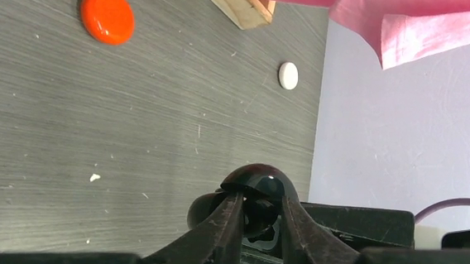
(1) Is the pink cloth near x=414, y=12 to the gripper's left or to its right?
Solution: Right.
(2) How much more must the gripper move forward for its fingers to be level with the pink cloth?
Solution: 213 mm.
